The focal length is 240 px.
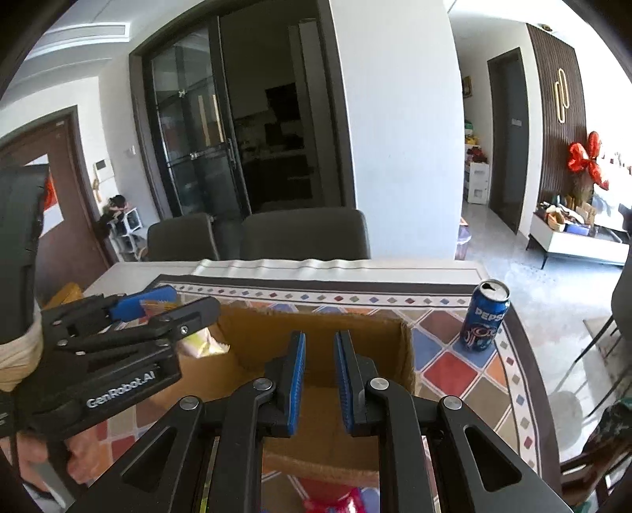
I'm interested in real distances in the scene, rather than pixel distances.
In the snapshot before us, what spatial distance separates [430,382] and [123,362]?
1.143ft

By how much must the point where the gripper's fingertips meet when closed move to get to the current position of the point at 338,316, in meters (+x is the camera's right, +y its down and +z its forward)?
(0.018, 0.008, 0.107)

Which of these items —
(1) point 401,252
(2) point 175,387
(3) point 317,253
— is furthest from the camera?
(1) point 401,252

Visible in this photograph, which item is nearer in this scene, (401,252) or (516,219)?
(401,252)

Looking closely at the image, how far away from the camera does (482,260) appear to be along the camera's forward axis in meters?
1.708

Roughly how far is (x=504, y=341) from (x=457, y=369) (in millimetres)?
114

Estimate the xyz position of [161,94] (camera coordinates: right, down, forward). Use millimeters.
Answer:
(-1146, -1295, 1128)

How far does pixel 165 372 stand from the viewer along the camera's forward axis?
0.078 metres

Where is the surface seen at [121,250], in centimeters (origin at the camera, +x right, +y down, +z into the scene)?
(-179.9, -19.5, 167.1)

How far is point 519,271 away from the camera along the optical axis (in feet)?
4.931

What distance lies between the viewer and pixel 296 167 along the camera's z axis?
3033 mm

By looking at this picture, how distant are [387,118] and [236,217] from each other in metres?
1.168

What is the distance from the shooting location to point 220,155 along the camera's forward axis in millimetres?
1376

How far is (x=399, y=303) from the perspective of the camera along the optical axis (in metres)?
0.443

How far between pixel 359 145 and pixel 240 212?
0.918 m

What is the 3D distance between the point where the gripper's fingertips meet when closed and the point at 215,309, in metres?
0.067

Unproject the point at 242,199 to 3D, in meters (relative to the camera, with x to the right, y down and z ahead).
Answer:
(-0.500, -0.474, 1.483)

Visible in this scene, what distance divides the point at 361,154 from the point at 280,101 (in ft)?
8.001

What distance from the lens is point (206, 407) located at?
70mm

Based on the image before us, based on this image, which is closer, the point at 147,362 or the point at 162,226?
the point at 147,362

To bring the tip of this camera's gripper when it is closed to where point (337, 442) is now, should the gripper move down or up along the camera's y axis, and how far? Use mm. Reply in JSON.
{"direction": "down", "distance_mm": 168}

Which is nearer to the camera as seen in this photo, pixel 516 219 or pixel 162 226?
pixel 162 226

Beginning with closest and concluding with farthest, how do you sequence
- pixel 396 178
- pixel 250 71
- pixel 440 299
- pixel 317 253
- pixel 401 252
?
pixel 440 299 → pixel 317 253 → pixel 396 178 → pixel 401 252 → pixel 250 71

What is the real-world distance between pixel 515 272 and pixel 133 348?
7.222ft

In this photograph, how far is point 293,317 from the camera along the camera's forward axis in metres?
0.248

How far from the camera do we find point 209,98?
1.142 meters

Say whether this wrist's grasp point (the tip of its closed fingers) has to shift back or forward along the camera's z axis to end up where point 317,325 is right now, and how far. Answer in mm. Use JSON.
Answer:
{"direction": "forward", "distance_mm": 116}
